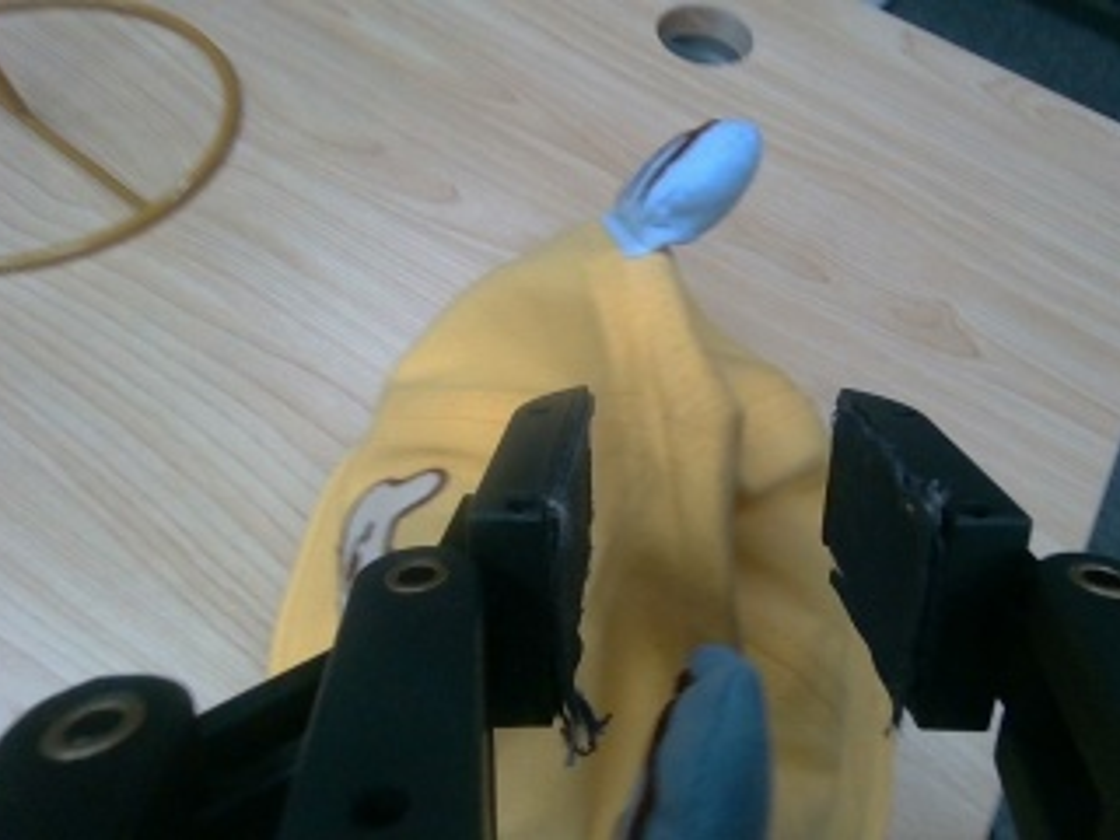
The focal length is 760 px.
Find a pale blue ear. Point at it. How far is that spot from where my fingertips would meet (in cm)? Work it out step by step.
Where the fingertips would meet: pixel (695, 463), depth ≈ 11.2 cm
Pale blue ear: pixel (684, 187), depth ≈ 14.7 cm
Ahead = object depth - fingertip depth = 14.7 - 11.2 = 3.5 cm
Right of the fingertips ≈ 0.1 cm
Down from the fingertips ≈ -5.1 cm
Straight-line distance = sqrt(ahead^2 + right^2 + down^2) = sqrt(3.5^2 + 0.1^2 + (-5.1)^2) = 6.2 cm
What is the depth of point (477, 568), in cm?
7.1
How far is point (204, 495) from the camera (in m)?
0.246
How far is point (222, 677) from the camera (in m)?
0.220
